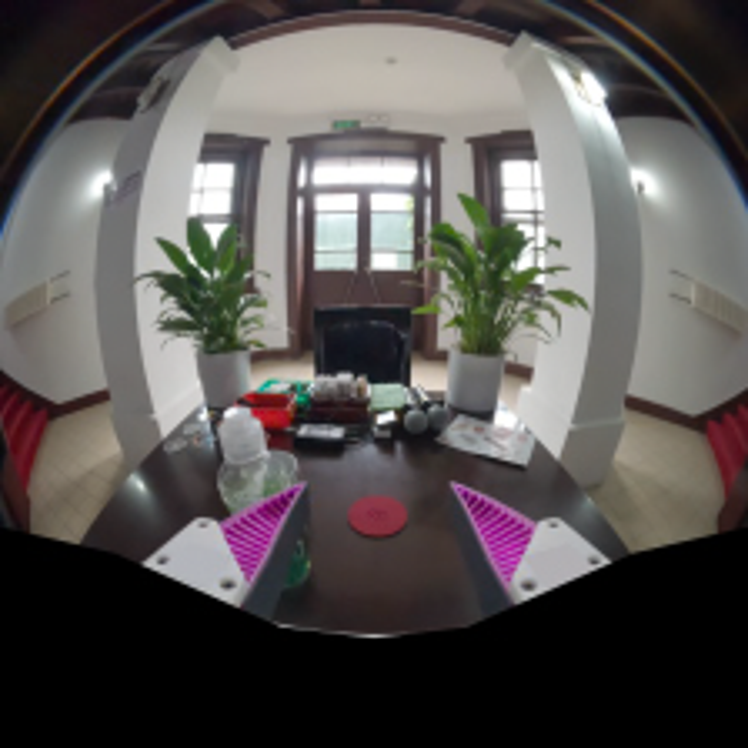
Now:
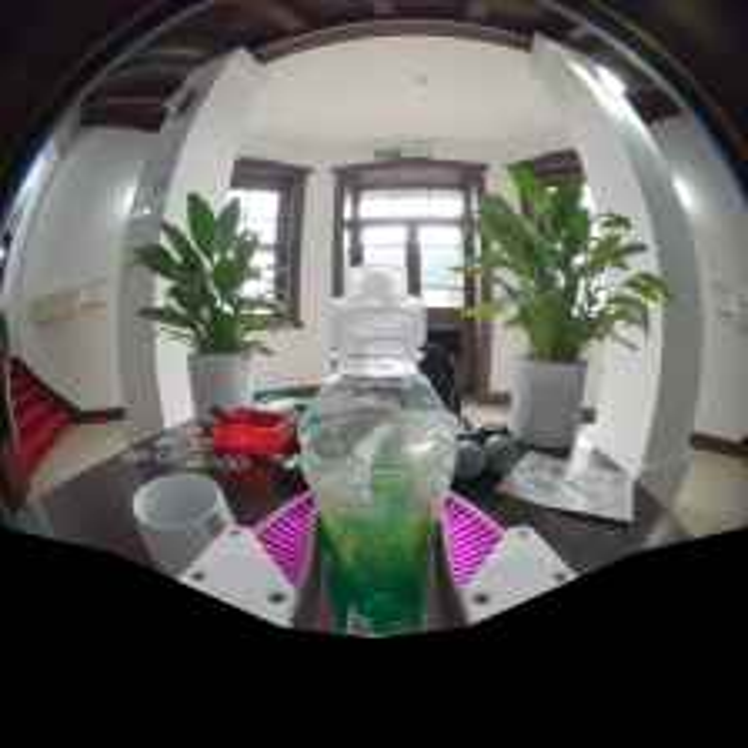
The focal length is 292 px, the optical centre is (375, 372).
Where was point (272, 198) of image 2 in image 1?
[227, 169]
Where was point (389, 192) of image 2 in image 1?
[343, 159]
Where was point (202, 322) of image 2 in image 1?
[205, 325]
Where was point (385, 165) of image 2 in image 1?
[342, 135]
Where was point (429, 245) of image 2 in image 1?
[380, 211]
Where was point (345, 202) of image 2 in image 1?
[300, 170]
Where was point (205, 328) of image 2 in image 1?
[208, 330]
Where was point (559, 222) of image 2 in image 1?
[493, 251]
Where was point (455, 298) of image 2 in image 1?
[404, 261]
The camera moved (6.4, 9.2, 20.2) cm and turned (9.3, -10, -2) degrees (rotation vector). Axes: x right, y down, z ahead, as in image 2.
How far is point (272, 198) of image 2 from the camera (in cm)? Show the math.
Same point in image 1: (227, 169)
Lens distortion: too large to triangulate
Estimated depth ≈ 317.2 cm
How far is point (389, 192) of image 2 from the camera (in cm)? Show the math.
Same point in image 1: (343, 159)
Lens distortion: too large to triangulate
Estimated depth ≈ 319.9 cm
